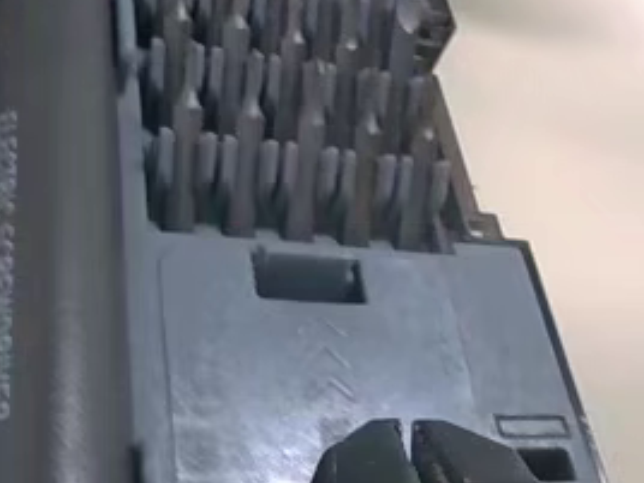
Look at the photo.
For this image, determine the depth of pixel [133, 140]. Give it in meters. 0.12 m.
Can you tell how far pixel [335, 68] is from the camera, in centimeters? 14 cm.
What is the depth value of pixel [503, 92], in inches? 7 in.
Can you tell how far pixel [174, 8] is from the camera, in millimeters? 135 mm.
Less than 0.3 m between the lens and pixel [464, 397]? Yes.
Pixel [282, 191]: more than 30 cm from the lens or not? No.
